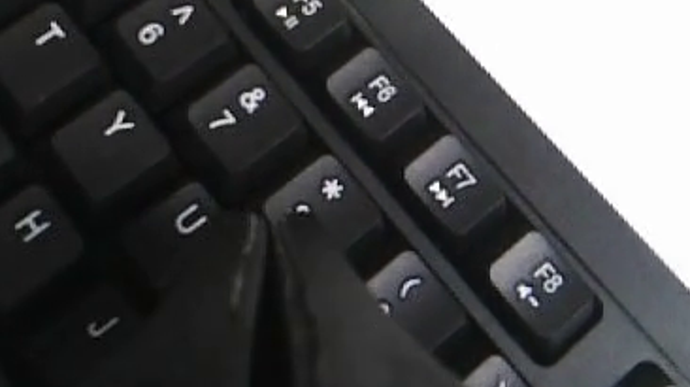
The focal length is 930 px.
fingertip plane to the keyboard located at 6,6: 4.5 cm
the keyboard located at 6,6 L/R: Left
